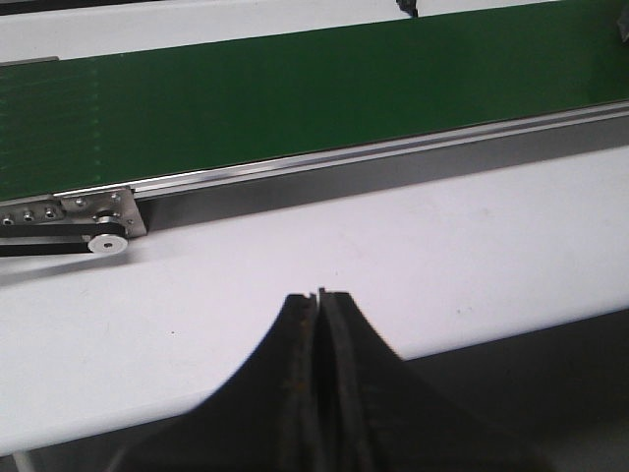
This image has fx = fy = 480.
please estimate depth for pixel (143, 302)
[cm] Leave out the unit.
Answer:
38.3
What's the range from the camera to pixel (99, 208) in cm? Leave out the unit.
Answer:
37.1
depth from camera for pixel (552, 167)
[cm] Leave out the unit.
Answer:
47.8
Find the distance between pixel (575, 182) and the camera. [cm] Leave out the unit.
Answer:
46.9
